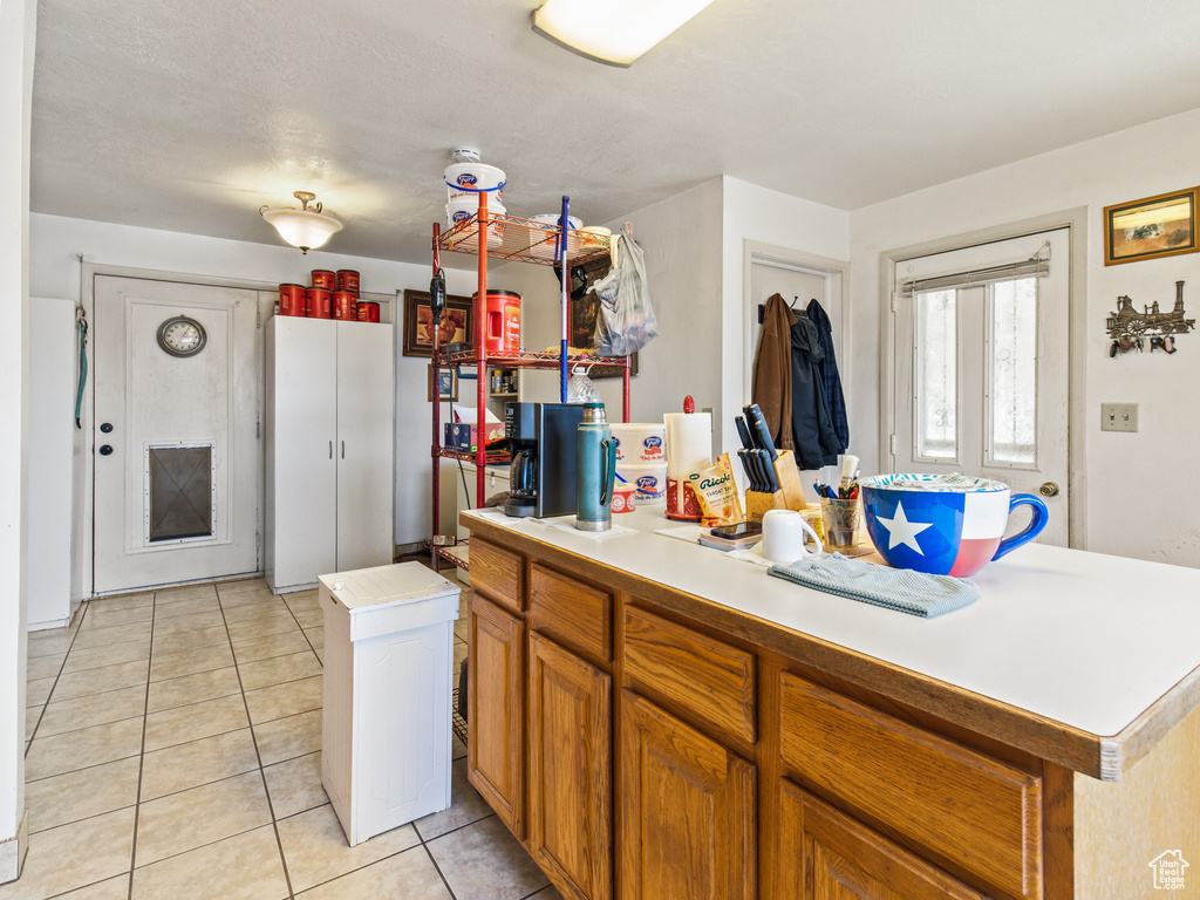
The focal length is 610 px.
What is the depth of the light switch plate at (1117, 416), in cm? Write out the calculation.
Opposite edges: (1101, 417), (1137, 417)
Real size: about 15.3 cm
Size in the image = 1137 - 1101 = 36 px
Distance = focal length * real size / size in the image = 610 * 15.3 / 36 = 259.2 cm
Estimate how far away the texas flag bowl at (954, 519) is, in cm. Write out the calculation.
Opposite edges: (863, 513), (1048, 519)
Real size: about 28.1 cm
Size in the image = sqrt((1048 - 863)^2 + (519 - 513)^2) = 185 px
Distance = focal length * real size / size in the image = 610 * 28.1 / 185 = 92.7 cm
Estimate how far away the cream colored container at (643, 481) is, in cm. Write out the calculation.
Opposite edges: (616, 483), (666, 483)
Real size: about 15.3 cm
Size in the image = 666 - 616 = 50 px
Distance = focal length * real size / size in the image = 610 * 15.3 / 50 = 186.7 cm
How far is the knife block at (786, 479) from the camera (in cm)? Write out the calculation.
Opposite edges: (793, 451), (748, 519)
Real size: about 17.4 cm
Size in the image = sqrt((793 - 748)^2 + (519 - 451)^2) = 82 px
Distance = focal length * real size / size in the image = 610 * 17.4 / 82 = 129.4 cm
